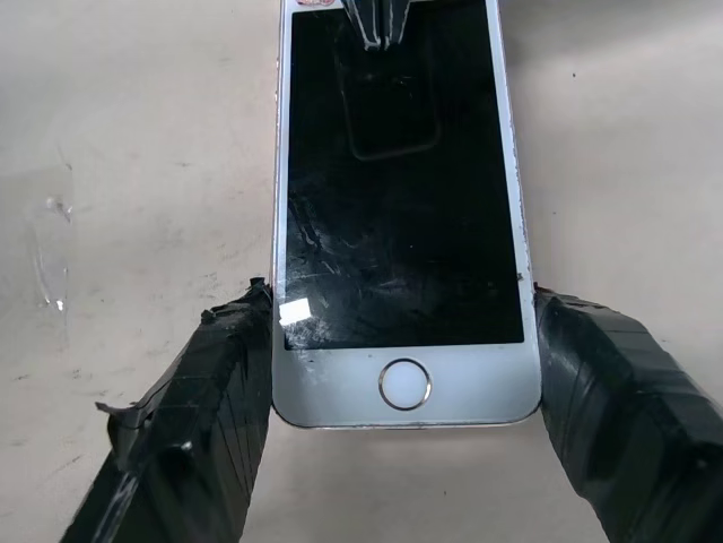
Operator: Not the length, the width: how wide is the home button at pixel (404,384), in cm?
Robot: 1.0 centimeters
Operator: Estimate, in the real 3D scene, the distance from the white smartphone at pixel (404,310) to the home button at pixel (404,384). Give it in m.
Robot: 0.015 meters
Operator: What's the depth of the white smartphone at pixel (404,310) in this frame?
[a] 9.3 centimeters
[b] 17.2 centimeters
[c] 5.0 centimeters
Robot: a
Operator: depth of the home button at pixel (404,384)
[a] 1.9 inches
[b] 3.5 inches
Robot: b
